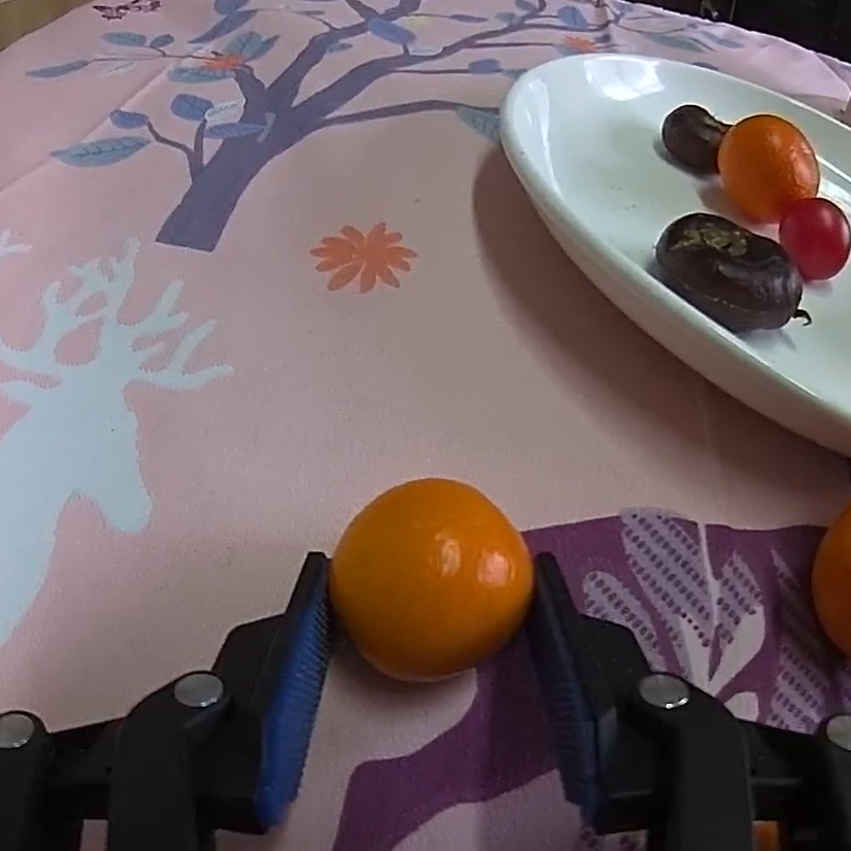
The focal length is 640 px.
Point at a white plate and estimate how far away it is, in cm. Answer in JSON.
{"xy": [578, 121], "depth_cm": 23.6}
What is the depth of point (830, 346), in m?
0.180
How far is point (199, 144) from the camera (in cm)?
23.7
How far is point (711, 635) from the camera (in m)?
0.125
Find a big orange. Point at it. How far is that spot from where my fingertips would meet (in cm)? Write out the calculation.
Where the fingertips would meet: at (426, 581), depth ≈ 13.1 cm
Big orange: at (429, 572), depth ≈ 10.0 cm
Forward = object depth − fingertip depth = 10.0 − 13.1 = -3.1 cm
Right of the fingertips ≈ 0.0 cm
Down from the fingertips ≈ -1.0 cm
Total distance = √(forward² + right² + down²) = √((-3.1)² + 0.0² + (-1.0)²) = 3.3 cm
